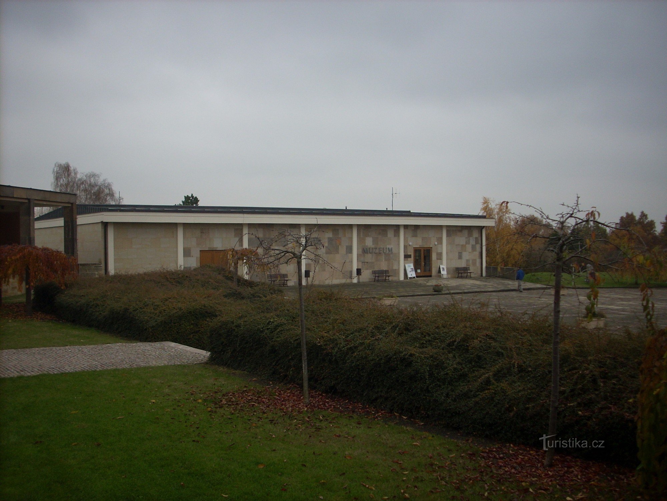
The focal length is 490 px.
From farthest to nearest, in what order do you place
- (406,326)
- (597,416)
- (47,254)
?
1. (47,254)
2. (406,326)
3. (597,416)

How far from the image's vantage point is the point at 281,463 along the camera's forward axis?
17.5 feet

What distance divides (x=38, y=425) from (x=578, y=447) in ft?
20.7

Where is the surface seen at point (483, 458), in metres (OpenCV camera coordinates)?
(1.68, 2.32, 5.50)

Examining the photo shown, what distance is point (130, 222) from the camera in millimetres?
26688

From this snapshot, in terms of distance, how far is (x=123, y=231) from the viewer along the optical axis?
88.3 ft

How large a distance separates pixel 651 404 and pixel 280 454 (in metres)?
3.72

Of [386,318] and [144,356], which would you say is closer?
[386,318]

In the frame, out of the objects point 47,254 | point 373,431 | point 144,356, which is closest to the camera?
point 373,431

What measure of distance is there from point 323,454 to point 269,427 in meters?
1.22

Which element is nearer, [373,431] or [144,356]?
[373,431]

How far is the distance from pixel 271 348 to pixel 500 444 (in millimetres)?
4794

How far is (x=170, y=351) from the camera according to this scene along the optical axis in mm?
11969

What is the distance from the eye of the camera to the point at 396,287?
2944 centimetres

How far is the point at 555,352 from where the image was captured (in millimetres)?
5180

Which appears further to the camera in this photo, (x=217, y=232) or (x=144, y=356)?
(x=217, y=232)

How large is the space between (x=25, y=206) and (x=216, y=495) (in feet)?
62.8

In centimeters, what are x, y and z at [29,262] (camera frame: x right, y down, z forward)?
(-965, 39, 1563)

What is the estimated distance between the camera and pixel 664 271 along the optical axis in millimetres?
4391

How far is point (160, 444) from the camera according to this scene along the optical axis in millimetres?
5699

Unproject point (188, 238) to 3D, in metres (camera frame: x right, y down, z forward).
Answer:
(-8.37, -0.67, 28.52)

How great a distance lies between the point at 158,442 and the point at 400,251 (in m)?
29.7

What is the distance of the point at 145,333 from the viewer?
13.4 meters
